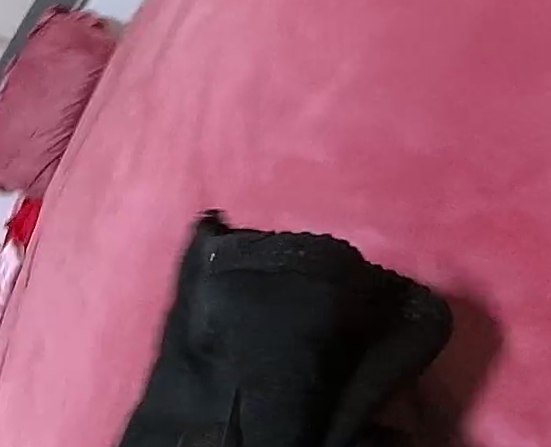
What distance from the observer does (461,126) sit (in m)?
0.164

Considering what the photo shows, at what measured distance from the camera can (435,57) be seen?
19.1 centimetres

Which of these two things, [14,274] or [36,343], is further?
[14,274]

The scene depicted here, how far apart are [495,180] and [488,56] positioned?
57 millimetres

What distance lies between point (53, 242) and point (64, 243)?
0.372 ft

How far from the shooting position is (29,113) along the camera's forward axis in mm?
1608

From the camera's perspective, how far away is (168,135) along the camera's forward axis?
509 millimetres

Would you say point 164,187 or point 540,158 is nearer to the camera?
point 540,158

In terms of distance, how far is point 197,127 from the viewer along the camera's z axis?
0.448m

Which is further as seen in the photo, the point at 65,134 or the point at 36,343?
the point at 65,134

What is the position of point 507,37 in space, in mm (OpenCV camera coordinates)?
(86, -72, 161)

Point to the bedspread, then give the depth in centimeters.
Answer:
(530, 98), 14.1 centimeters

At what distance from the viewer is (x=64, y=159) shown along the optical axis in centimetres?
125.8

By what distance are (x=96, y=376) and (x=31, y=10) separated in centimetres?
182.5

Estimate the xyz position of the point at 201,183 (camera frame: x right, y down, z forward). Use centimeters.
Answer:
(-5.8, -3.2, 38.3)

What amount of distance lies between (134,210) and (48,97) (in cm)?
139.8

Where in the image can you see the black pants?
[291,312]

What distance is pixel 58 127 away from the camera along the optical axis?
5.389 feet

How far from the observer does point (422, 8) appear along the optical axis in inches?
8.45
